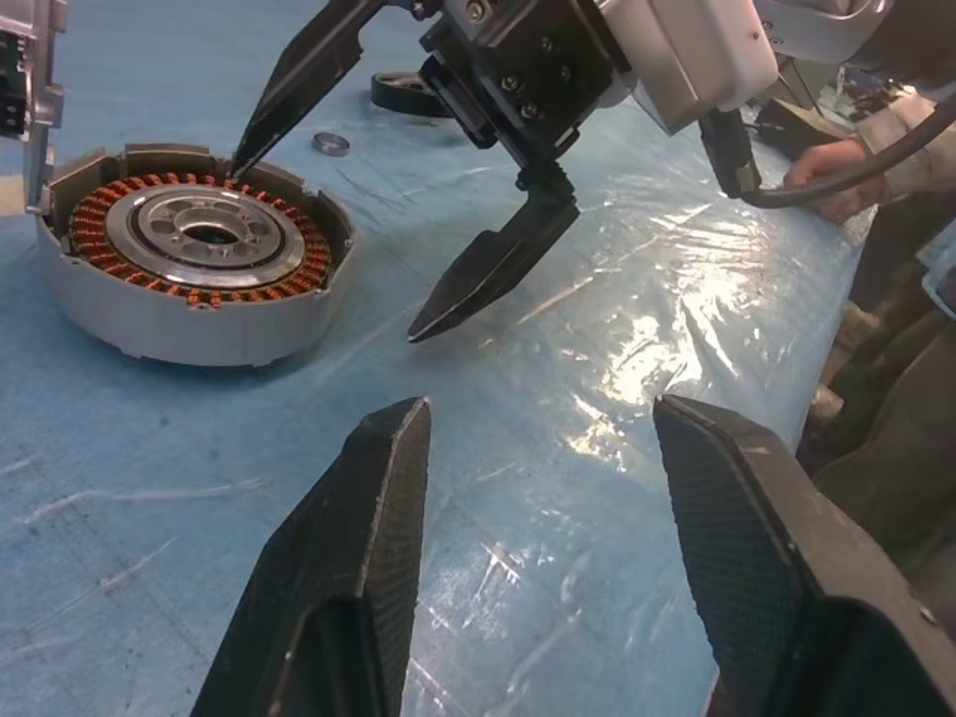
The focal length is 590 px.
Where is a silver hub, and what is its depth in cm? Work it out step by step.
Location: (197, 235)
Edge pixels: (109, 236), (302, 236)
Size in the image = 302 - 109 = 193 px
Actual size ≈ 5.8 cm
Distance = focal length · actual size / size in the image = 590 · 5.8 / 193 = 17.7 cm
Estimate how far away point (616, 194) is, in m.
0.429
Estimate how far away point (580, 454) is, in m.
0.219
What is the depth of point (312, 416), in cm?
19.0
